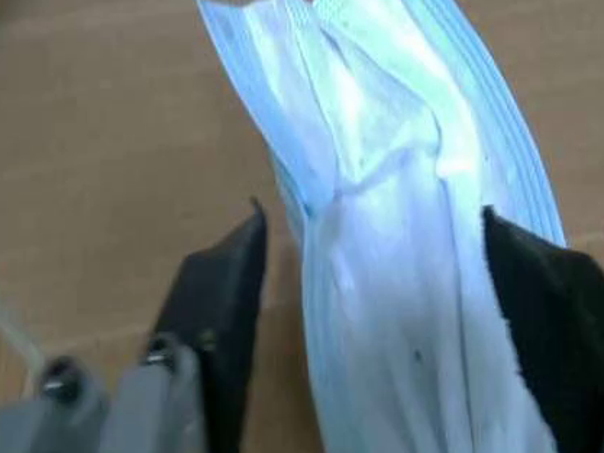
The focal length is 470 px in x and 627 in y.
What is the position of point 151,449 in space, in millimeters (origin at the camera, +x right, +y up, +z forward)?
(-23, -25, 71)

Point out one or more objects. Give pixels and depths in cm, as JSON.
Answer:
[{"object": "blue-white packet", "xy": [404, 327], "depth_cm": 15.0}]

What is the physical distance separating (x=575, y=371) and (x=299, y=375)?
0.304 feet

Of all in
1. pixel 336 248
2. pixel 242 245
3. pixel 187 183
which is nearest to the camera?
pixel 242 245

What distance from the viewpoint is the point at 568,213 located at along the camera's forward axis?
0.18 m

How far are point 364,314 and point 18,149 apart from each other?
18.2cm

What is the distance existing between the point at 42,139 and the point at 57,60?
46 millimetres

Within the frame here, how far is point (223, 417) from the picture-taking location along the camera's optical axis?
92 mm

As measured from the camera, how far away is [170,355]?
3.47 inches

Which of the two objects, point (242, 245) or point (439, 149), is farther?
point (439, 149)

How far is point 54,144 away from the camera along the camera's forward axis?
0.757 ft

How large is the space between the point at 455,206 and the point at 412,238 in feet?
0.06

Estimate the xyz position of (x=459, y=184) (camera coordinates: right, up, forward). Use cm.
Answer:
(5.5, 1.1, 16.2)

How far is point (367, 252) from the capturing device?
15.9 centimetres

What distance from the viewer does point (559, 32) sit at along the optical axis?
0.736 feet

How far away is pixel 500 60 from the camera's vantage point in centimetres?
22.1

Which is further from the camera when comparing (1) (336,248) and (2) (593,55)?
(2) (593,55)

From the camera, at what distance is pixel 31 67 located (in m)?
0.26
